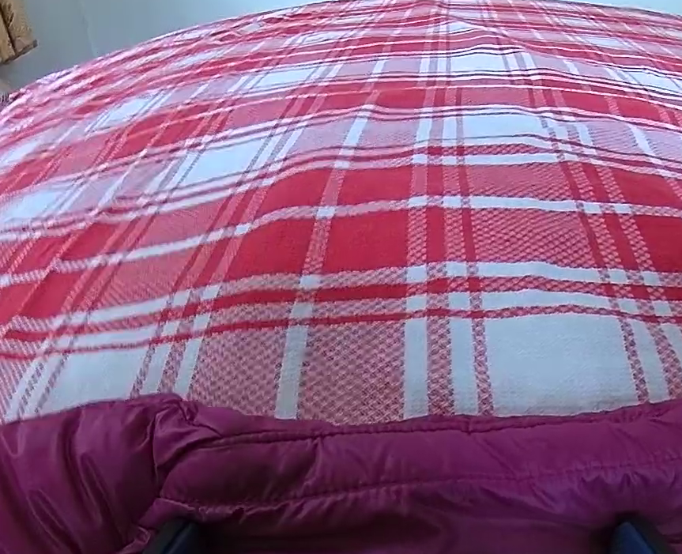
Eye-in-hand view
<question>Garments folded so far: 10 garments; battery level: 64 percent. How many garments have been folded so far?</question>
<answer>10 garments have been folded so far.</answer>
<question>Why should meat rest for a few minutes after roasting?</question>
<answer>Resting helps the meat hold on to its juices when it is cut.</answer>
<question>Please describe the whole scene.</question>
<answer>A large red, white and pink plaid cloth covers what looks like a bed and fills most of the view. A shiny magenta padded item with stitched seams lies along the near edge, with two dark gripper tips at the bottom. A pale wall and a bit of tan patterned fabric show at the top left.</answer>
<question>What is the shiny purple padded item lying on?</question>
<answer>A red and white plaid cloth</answer>
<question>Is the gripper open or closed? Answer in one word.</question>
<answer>Open</answer>
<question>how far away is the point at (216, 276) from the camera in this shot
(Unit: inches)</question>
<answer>Looks like 7.2 in.</answer>
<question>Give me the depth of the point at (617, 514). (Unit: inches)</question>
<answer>Approximately 3.3 in.</answer>
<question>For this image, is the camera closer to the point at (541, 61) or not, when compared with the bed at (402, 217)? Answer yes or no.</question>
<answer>no</answer>
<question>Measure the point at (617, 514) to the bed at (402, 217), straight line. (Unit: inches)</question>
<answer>Around 5.2 in, point to point.</answer>
